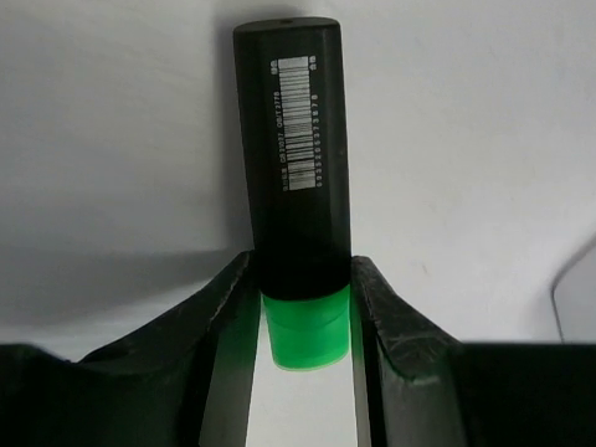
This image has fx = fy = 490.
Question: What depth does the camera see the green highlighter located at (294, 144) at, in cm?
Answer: About 11.8 centimeters

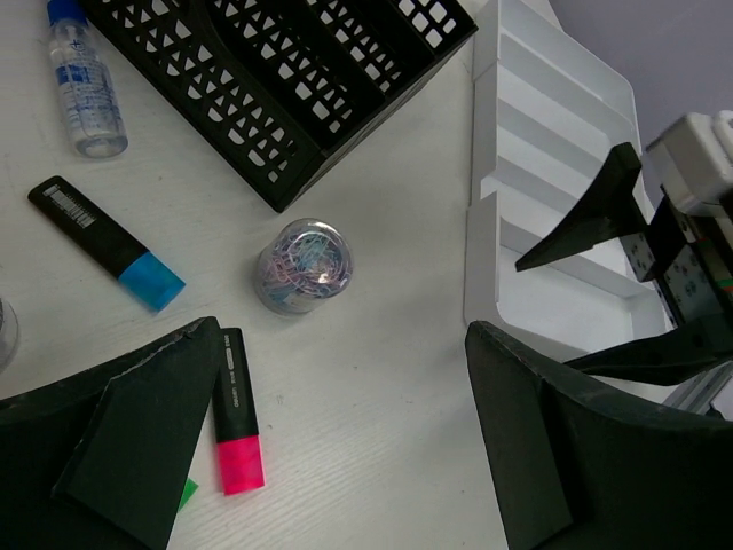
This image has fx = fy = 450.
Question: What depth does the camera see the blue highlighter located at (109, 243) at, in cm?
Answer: About 27.9 centimeters

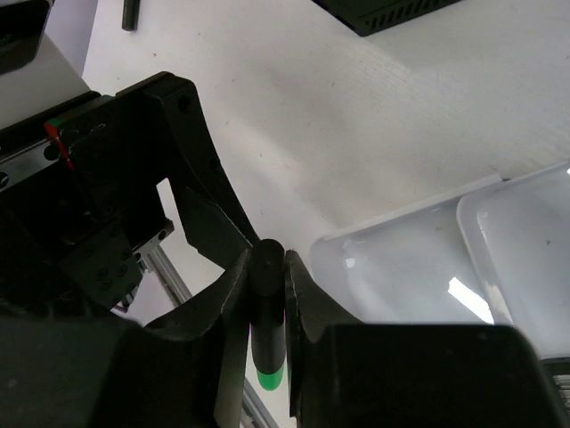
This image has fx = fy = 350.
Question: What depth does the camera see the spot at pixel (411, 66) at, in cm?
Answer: About 24.6 centimeters

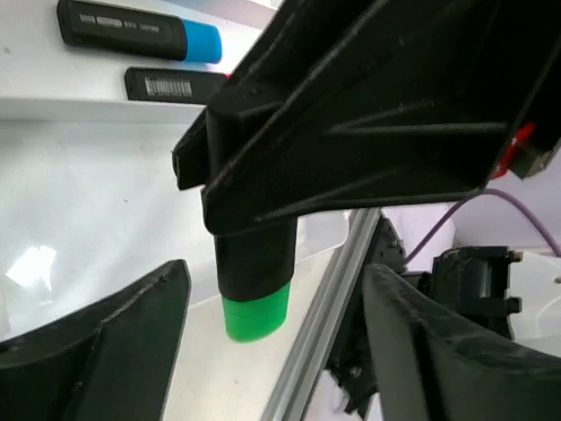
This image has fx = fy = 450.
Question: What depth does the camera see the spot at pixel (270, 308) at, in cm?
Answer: About 14.5 centimeters

